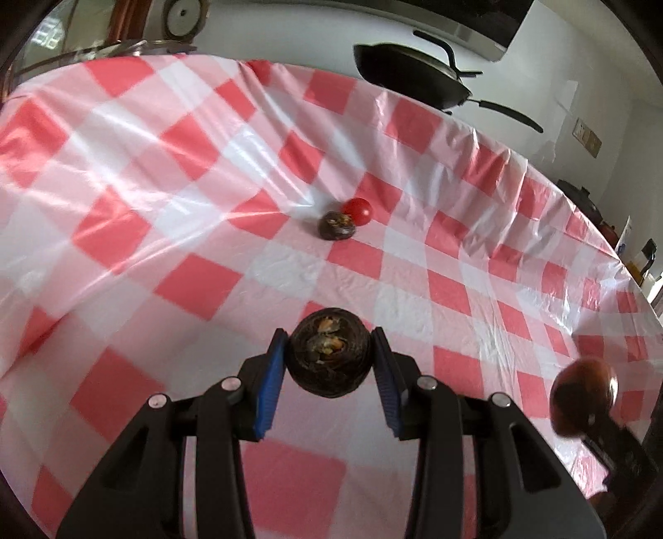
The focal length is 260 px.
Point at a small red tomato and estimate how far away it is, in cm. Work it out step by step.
Position in the image: (357, 208)
Opposite edges: (348, 201), (370, 220)
Apparent size = sqrt((370 - 348)^2 + (220 - 201)^2) = 29 px
Physical size: about 3.5 cm
Depth = focal length * physical size / apparent size = 260 * 3.5 / 29 = 31.4 cm
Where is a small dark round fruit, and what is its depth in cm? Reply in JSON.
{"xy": [327, 358], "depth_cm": 10.0}
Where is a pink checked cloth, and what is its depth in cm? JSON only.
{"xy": [166, 190], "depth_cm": 17.5}
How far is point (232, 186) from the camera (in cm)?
22.6
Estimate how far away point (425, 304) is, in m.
0.237
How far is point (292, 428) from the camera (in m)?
0.124
